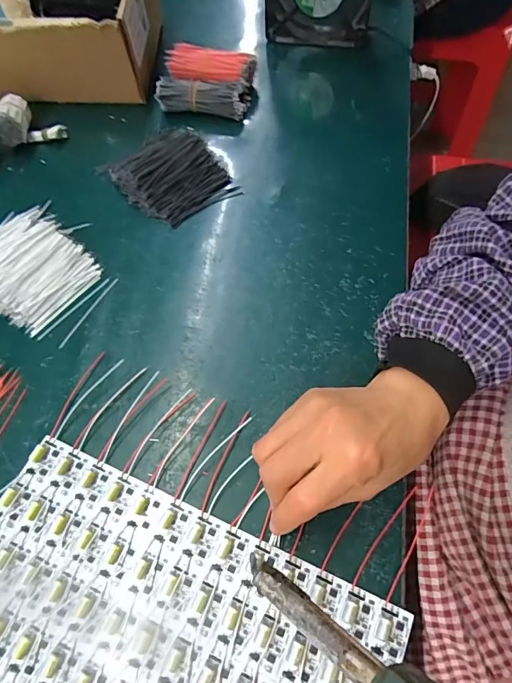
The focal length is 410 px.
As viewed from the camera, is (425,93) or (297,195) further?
(425,93)

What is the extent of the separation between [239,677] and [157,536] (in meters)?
0.100

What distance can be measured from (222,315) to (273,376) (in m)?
0.074

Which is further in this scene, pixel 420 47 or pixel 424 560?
pixel 420 47

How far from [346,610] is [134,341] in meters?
0.259

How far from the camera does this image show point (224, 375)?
33.8 cm

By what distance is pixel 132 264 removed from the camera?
399 mm

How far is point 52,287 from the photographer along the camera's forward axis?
1.234ft

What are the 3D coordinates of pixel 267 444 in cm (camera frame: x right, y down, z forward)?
(0.7, 6.5, 25.2)

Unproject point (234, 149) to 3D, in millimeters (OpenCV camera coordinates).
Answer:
(-23, -201, 466)

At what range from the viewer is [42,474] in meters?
0.301

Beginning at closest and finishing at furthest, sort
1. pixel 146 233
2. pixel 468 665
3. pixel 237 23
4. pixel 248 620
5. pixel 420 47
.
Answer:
pixel 248 620, pixel 468 665, pixel 146 233, pixel 237 23, pixel 420 47

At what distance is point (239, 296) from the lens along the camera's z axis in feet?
1.227

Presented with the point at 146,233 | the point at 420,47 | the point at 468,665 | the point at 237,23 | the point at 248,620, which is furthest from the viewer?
the point at 420,47

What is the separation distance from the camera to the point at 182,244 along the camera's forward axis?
405 millimetres

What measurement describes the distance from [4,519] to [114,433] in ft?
0.308

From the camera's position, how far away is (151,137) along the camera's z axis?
0.464 meters

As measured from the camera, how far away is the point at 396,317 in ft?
0.982

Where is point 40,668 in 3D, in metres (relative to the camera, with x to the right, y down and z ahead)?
(-0.134, 0.205, 0.240)

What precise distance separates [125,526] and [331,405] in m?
0.169

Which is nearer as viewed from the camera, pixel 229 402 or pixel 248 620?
pixel 248 620

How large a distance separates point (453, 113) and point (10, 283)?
1.279 m

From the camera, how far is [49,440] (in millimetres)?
314
